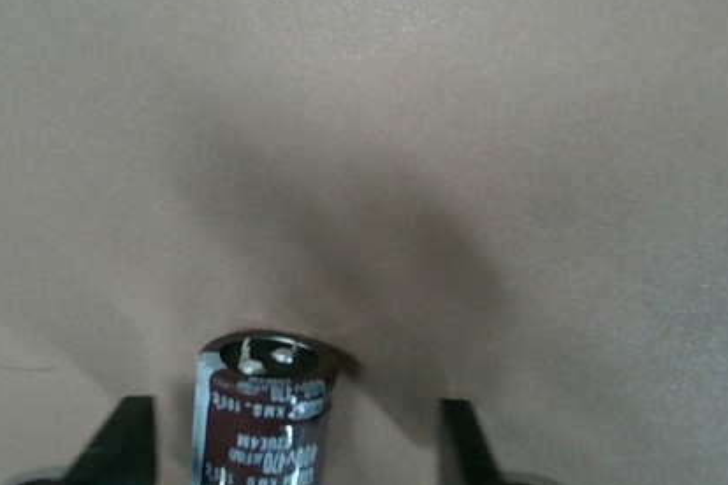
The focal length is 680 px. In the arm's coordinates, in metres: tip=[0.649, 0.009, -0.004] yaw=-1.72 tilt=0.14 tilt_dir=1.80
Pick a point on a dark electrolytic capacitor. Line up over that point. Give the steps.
Dark electrolytic capacitor: pixel (264, 383)
Going straight down, the gripper lands at: (295, 451)
Gap right in the image ≈ 0.000 m
Gap up in the image ≈ 0.027 m
Image right, in the arm's axes = (cos(yaw), sin(yaw)) = (cos(-1.72), sin(-1.72)) = (-0.149, -0.989)
Image up, in the arm's axes = (-sin(yaw), cos(yaw)) = (0.989, -0.149)
Move = gap right × image right + gap up × image up = 0.000 × (-0.149, -0.989) + 0.027 × (0.989, -0.149) = (0.027, -0.004) m
New position = tip + move = (0.649, 0.009) + (0.027, -0.004) = (0.676, 0.005) m
Distance to move = √(0.027² + (-0.004)²) = 0.027 m
Lined up before moving (within 0.02 m)? 0.027 ≥ 0.02, so no
